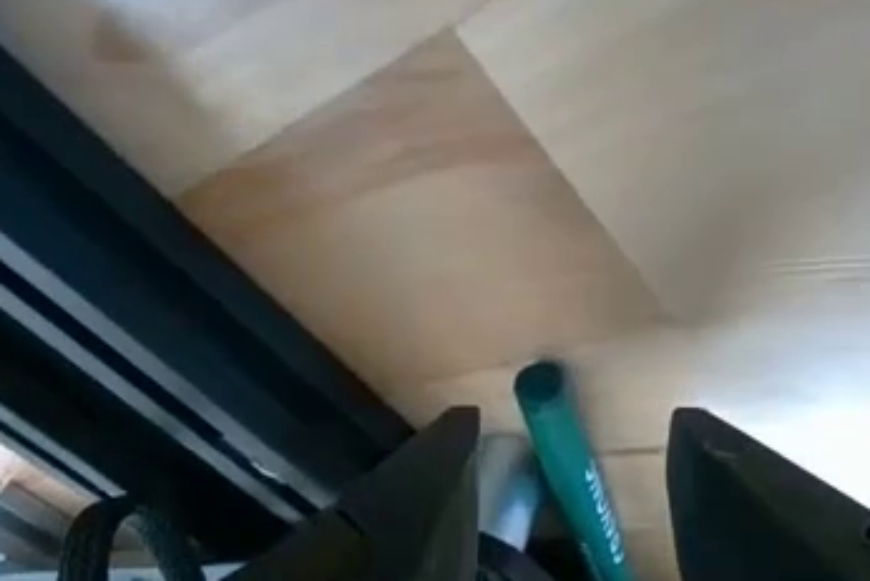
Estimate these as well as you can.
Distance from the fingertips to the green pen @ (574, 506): 2 centimeters.
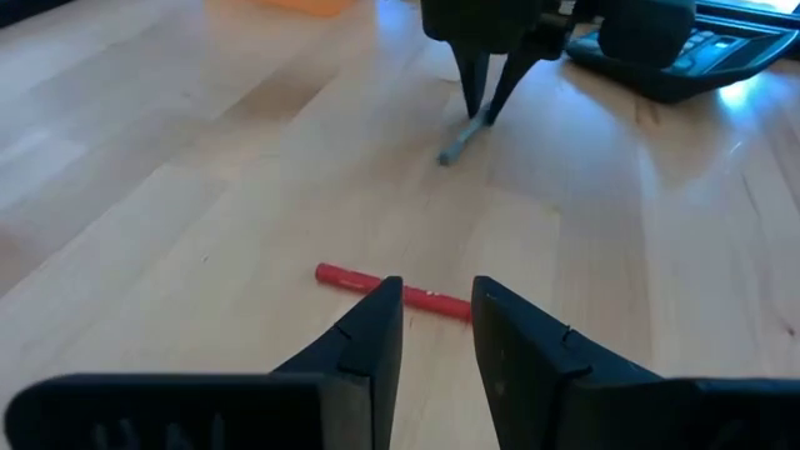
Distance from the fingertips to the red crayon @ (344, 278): 9 centimeters.
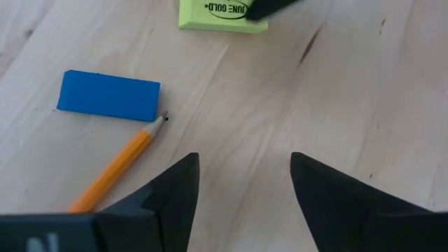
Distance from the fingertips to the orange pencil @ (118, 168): 6 centimeters.
